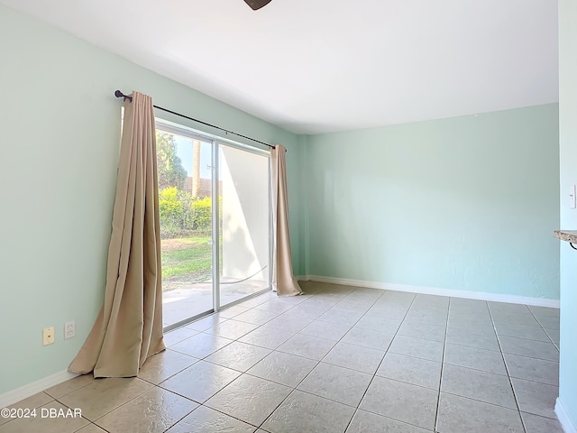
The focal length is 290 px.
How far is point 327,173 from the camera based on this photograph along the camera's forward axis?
4938 mm

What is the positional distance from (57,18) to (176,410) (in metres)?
2.65

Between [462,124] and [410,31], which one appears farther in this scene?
[462,124]

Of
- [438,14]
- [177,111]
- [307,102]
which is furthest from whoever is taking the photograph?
[307,102]

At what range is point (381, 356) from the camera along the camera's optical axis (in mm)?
2400

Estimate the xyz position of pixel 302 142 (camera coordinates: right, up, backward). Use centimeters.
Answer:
(24, 130, -514)

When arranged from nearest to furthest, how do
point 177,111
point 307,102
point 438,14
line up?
point 438,14 < point 177,111 < point 307,102

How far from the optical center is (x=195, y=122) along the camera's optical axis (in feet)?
10.3

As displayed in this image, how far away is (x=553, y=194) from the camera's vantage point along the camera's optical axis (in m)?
3.61

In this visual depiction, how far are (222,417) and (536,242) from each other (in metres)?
4.09

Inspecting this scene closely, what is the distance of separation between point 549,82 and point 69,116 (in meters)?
4.35

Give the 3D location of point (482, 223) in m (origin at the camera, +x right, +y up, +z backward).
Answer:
(2.60, -0.09, -3.93)

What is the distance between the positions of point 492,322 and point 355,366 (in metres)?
1.88

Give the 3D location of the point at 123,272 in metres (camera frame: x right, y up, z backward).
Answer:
(-1.26, -0.43, -2.24)

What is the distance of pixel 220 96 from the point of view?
3.34m

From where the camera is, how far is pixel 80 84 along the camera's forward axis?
86.0 inches

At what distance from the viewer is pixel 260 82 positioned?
117 inches

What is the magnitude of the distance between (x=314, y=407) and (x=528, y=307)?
3322mm

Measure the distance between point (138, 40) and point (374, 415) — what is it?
3006 mm

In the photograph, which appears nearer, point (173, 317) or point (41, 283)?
point (41, 283)

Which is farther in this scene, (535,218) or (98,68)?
(535,218)

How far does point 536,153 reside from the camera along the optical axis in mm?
3666

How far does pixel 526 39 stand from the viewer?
7.26ft
